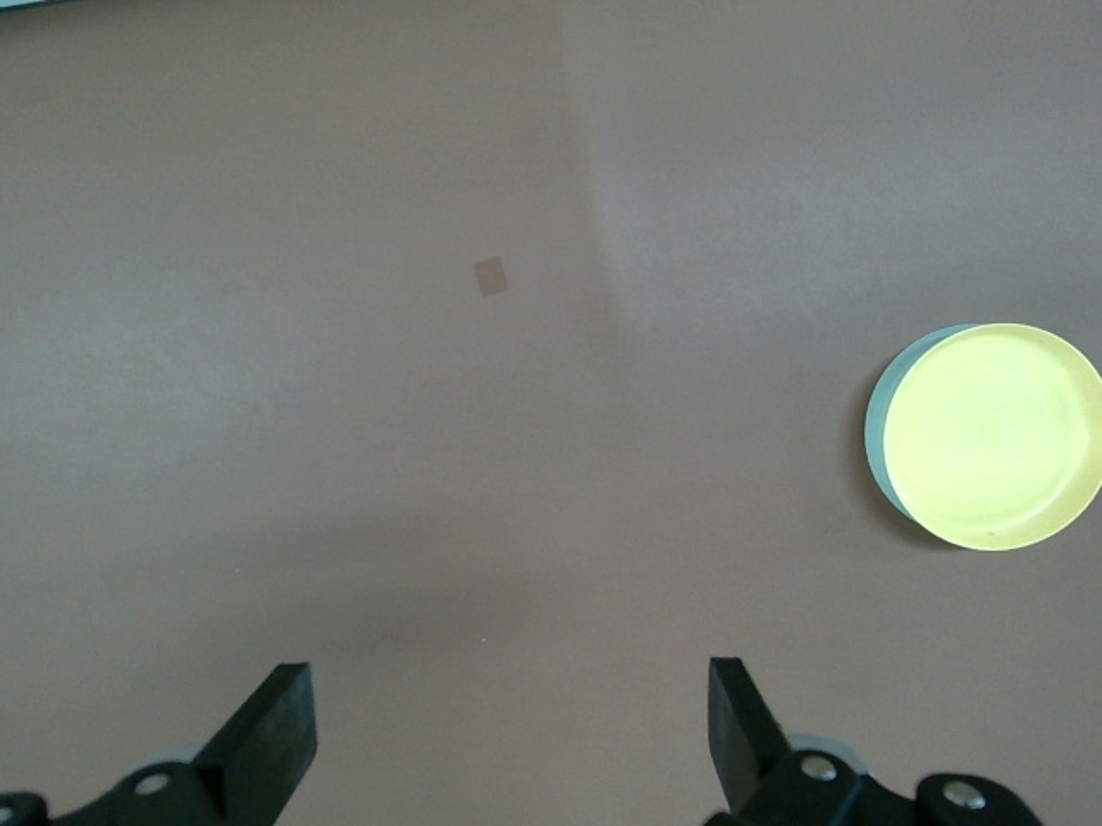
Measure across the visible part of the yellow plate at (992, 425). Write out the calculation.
Physical size ≈ 18.9 cm
Edges: (992, 324), (992, 549)
Apparent size = 549 - 324 = 225 px
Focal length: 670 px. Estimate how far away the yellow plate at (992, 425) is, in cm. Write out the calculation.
Distance from the camera = focal length · physical size / apparent size = 670 · 18.9 / 225 = 56.3 cm
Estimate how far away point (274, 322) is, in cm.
57.3
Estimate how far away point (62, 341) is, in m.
0.578
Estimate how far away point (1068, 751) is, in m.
0.588
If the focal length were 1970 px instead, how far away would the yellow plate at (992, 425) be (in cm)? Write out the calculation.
Distance from the camera = focal length · physical size / apparent size = 1970 · 18.9 / 225 = 165.5 cm
